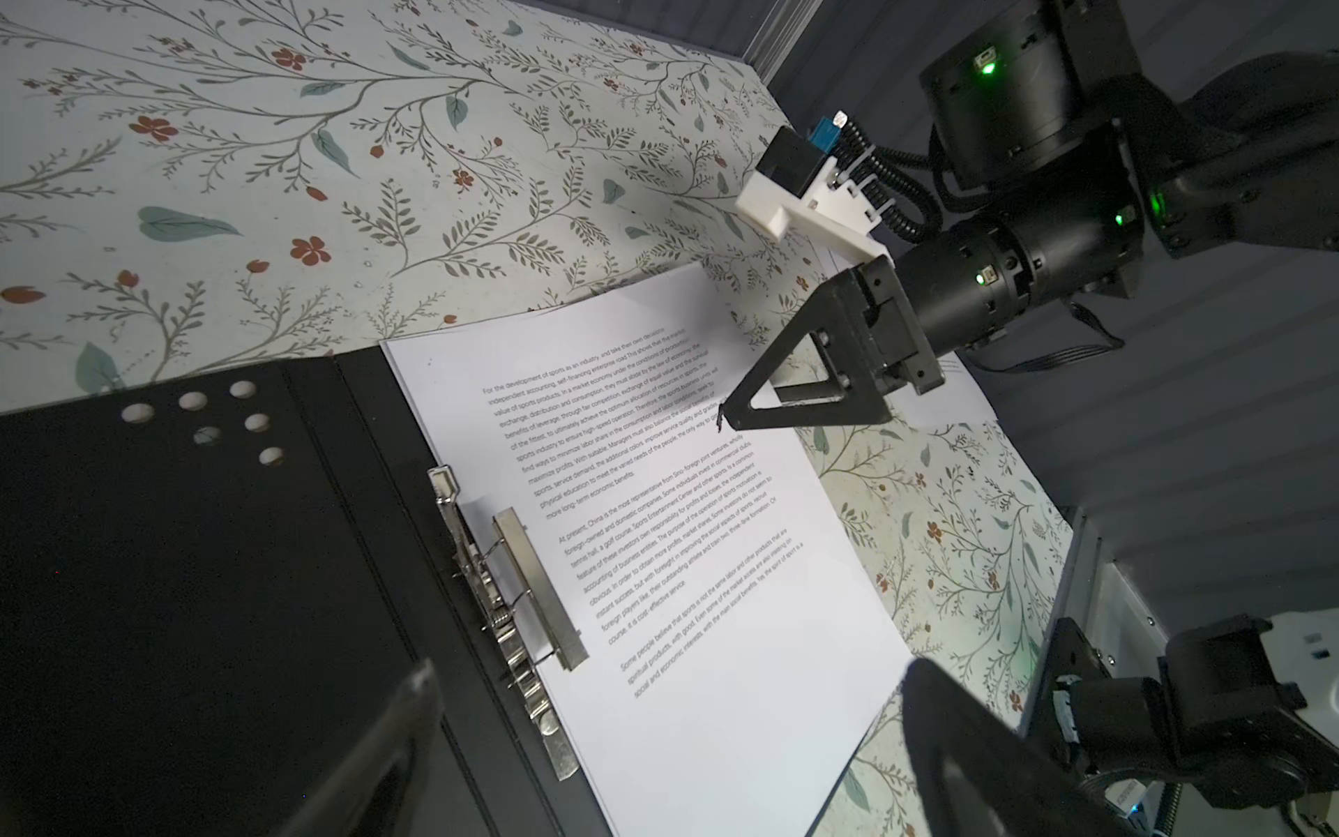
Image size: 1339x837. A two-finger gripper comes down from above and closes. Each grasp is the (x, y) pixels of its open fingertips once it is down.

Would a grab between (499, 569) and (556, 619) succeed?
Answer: No

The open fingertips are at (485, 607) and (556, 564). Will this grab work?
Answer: Yes

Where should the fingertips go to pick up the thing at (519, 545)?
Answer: [[494, 617], [559, 574]]

